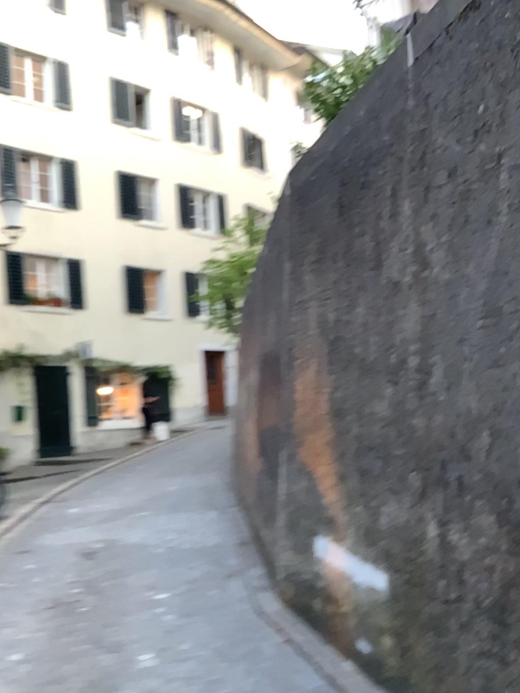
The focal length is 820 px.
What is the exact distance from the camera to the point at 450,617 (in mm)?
2973

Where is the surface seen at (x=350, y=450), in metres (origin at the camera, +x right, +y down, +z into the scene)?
(0.45, 0.51, 4.04)

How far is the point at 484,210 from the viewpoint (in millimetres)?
2960

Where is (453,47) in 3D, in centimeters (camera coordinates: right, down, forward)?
(76, -118, 327)

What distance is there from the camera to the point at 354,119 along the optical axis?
14.0ft

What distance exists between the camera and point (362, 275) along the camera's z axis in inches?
157

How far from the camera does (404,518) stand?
3408 mm

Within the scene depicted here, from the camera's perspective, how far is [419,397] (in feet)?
11.0

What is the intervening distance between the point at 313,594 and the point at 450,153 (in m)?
2.46

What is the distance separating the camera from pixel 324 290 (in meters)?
4.46

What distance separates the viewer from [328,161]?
4635mm

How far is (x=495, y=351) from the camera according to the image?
283 cm

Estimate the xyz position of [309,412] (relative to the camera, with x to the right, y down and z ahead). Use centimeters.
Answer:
(28, 37, 461)
